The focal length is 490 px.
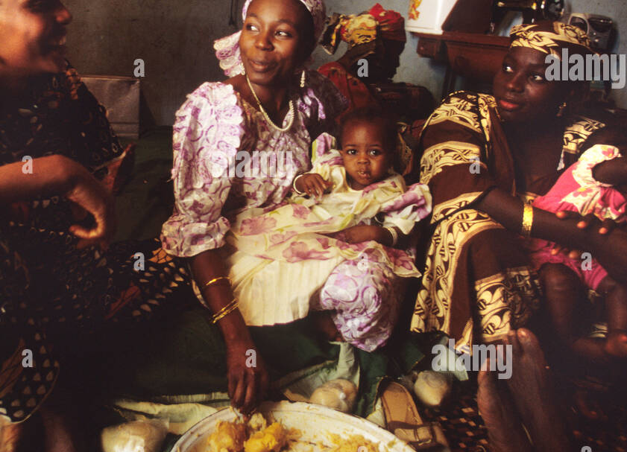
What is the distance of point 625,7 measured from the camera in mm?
1568

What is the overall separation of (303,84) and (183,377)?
896 mm

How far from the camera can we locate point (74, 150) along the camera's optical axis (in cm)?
100

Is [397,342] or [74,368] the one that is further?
[397,342]

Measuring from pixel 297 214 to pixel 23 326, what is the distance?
0.75 meters

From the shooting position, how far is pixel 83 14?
2004mm

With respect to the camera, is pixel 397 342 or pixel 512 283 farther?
pixel 397 342

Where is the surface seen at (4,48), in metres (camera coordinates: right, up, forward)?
(-0.49, 0.28, 0.71)

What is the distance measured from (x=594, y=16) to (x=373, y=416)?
140cm

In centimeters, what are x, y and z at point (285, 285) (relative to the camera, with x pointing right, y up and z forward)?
(-8, -15, 128)

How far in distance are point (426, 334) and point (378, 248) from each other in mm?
310

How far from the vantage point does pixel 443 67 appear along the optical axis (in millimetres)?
3114

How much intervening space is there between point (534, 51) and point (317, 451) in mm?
1037

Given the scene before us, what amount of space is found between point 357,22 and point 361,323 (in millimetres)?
1392

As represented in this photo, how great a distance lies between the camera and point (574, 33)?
1222mm

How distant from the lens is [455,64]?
84.9 inches

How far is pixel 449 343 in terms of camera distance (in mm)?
1289

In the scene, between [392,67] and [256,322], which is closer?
[256,322]

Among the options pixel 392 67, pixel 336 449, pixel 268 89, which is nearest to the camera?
pixel 336 449

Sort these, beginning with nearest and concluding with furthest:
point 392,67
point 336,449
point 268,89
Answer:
point 336,449 → point 268,89 → point 392,67

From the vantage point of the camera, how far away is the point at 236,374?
3.67ft

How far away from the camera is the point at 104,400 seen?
114cm

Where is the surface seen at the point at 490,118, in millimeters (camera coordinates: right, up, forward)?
(442, 276, 1308)
